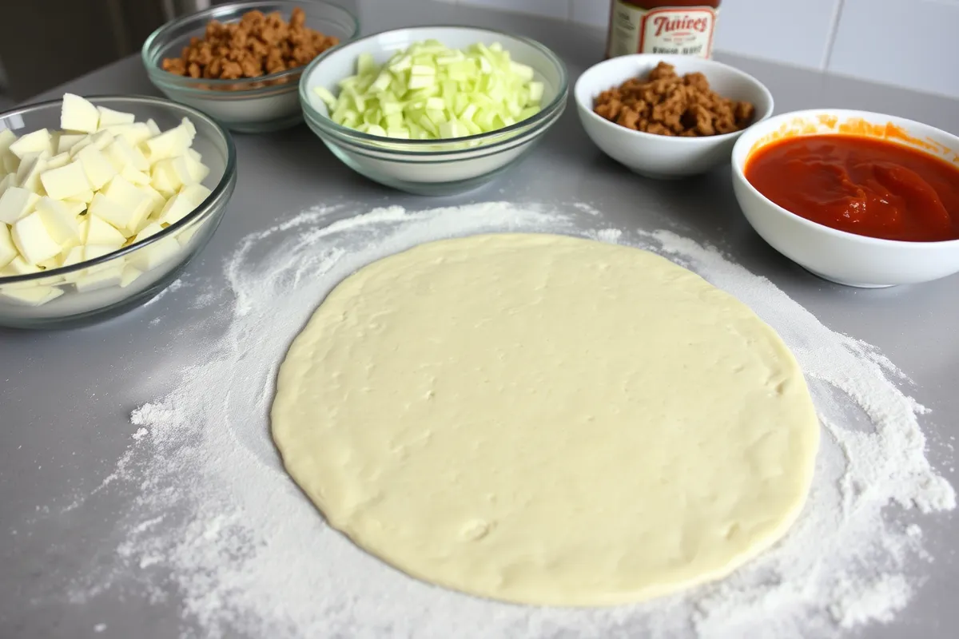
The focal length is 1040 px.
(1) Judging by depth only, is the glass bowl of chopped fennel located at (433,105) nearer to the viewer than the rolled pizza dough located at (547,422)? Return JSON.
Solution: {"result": false}
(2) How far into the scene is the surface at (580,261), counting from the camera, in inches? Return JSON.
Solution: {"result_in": 28}
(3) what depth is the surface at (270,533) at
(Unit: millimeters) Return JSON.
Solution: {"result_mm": 569}
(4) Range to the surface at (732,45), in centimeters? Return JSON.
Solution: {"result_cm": 93}
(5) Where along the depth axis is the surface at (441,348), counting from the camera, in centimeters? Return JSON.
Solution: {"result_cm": 65}
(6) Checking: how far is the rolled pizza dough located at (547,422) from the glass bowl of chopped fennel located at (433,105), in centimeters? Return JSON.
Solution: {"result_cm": 26}
